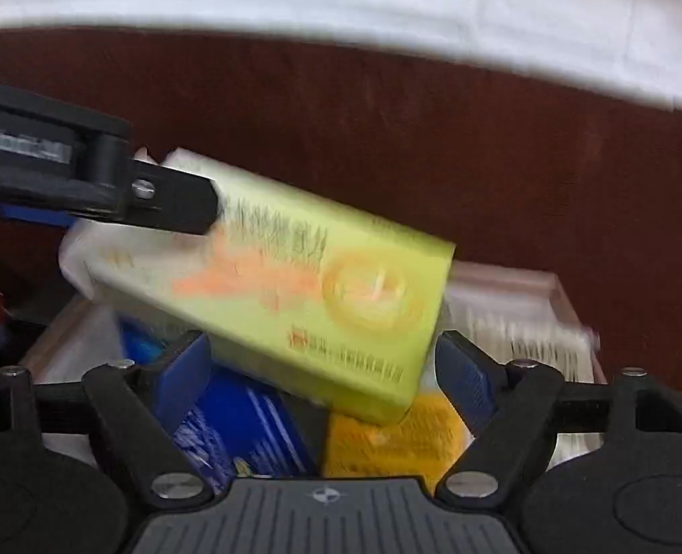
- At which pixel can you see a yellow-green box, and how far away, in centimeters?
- 312,295, 14.4 cm
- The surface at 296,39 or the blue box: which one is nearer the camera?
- the blue box
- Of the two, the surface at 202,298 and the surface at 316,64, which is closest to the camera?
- the surface at 202,298
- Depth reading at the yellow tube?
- I can't find the yellow tube in this picture.
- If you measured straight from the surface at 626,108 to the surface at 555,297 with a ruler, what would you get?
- 12.0 cm
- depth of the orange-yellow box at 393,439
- 16.6 cm
